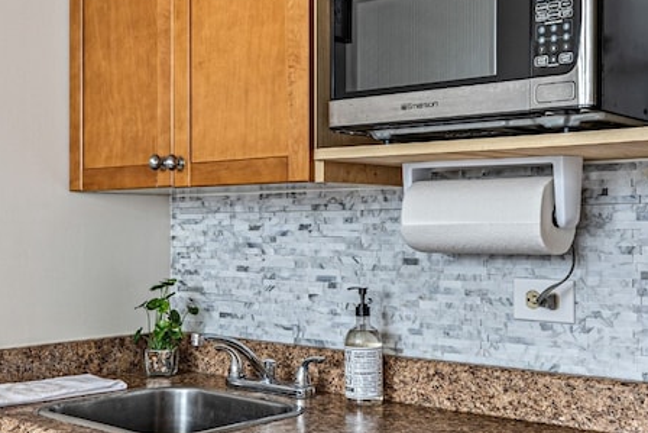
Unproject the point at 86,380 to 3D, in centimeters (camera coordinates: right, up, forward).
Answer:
(-57, -39, 217)

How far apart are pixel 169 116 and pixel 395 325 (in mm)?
688

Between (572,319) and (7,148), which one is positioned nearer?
(572,319)

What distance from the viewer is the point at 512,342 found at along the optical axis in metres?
1.83

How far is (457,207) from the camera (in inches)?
68.5

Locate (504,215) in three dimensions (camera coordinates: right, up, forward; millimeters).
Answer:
(331, 3, 1673)

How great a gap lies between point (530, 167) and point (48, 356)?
1.26 m

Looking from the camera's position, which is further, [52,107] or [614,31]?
[52,107]

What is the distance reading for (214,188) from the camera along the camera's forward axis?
2.10 m

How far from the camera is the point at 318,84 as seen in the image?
1.79 m

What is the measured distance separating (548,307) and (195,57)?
92cm

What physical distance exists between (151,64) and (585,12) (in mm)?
1077

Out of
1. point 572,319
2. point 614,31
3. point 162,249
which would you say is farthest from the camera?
point 162,249

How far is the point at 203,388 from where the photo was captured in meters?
2.16

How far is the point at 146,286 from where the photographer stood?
250 centimetres

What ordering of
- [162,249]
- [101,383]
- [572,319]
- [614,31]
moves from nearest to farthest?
[614,31], [572,319], [101,383], [162,249]

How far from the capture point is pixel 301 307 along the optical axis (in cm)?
223

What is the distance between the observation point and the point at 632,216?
167cm

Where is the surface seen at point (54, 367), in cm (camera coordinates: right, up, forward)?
(-67, -37, 227)

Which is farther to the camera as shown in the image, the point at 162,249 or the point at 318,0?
the point at 162,249

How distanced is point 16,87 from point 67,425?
87 centimetres

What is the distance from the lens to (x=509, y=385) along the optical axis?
1786mm

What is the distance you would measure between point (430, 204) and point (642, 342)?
47 cm
